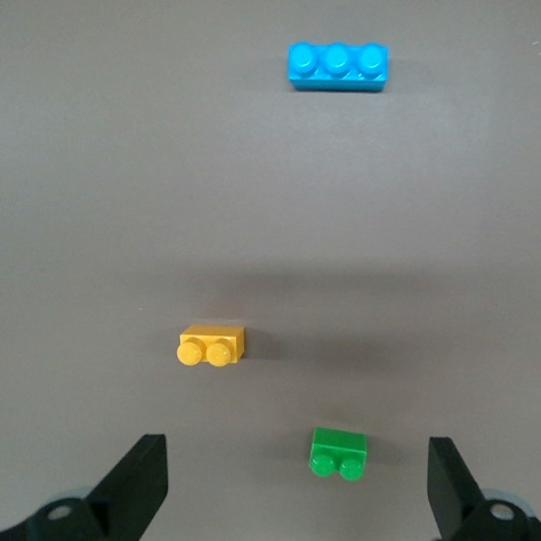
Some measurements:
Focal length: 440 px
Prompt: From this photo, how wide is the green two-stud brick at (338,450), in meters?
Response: 0.062m.

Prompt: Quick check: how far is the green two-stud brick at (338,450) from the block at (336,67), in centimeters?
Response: 39.9cm.

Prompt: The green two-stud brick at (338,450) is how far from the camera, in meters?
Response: 0.499m.

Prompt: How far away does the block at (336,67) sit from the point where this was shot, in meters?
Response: 0.405m.

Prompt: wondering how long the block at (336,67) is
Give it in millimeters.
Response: 92mm.

